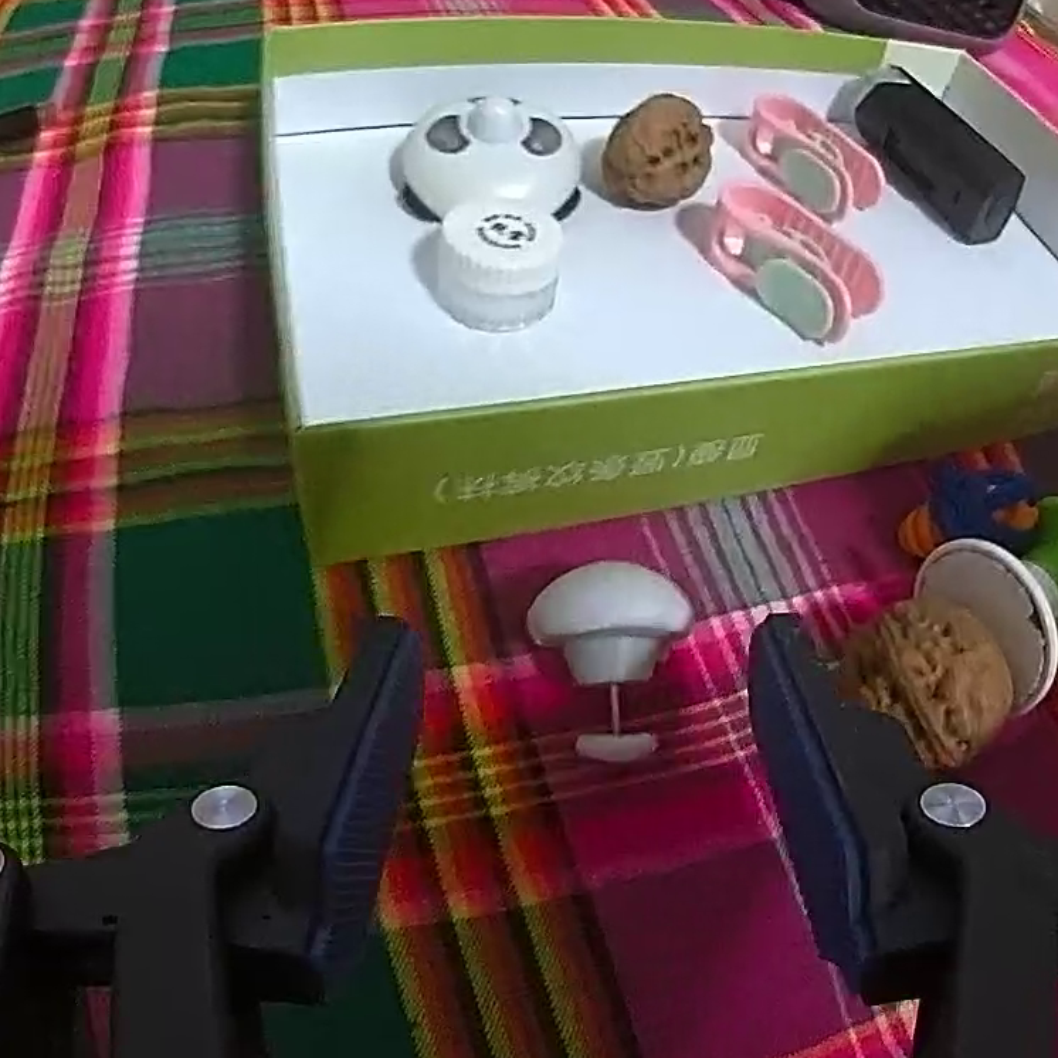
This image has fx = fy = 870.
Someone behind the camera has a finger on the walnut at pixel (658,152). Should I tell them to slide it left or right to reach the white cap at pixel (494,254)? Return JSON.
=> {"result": "left"}
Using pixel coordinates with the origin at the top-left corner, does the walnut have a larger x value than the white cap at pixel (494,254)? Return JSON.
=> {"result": "yes"}
